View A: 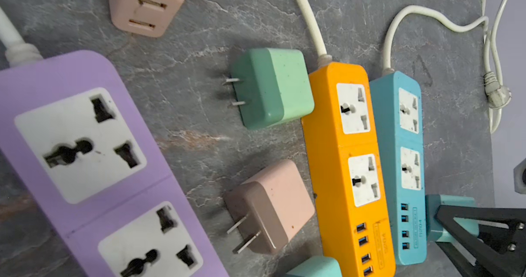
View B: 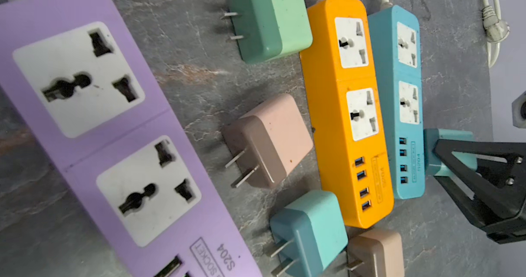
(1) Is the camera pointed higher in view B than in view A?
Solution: no
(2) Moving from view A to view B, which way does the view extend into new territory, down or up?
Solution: down
